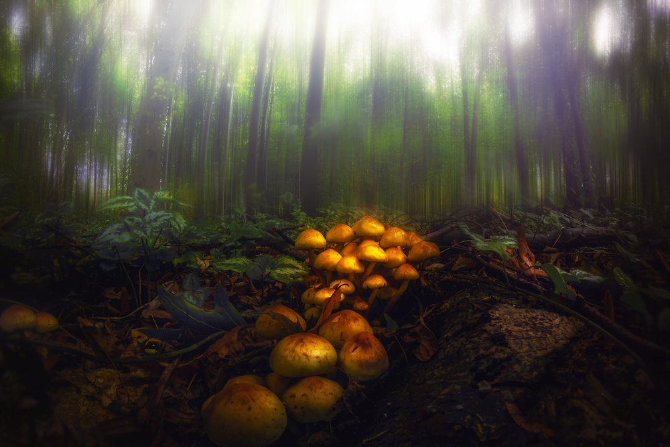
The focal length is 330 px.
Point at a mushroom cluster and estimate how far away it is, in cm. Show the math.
Location: (362, 264)
Opposite edges: (302, 295), (439, 249)
Apparent size = sqrt((439 - 302)**2 + (295 - 249)**2) = 145 px
True size ~ 15.4 cm
Depth = focal length * true size / apparent size = 330 * 15.4 / 145 = 35.0 cm
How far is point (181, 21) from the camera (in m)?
0.472
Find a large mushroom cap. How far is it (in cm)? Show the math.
Location: (302, 355)
Opposite edges: (270, 358), (336, 352)
Apparent size = sqrt((336 - 270)**2 + (358 - 352)**2) = 66 px
True size ~ 5.1 cm
Depth = focal length * true size / apparent size = 330 * 5.1 / 66 = 25.5 cm
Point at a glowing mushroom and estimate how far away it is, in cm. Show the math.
Location: (405, 278)
Opposite edges: (386, 313), (411, 265)
Apparent size = sqrt((411 - 386)**2 + (313 - 265)**2) = 54 px
True size ~ 5.5 cm
Depth = focal length * true size / apparent size = 330 * 5.5 / 54 = 33.6 cm
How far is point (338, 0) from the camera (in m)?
0.496
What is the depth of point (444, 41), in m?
0.491
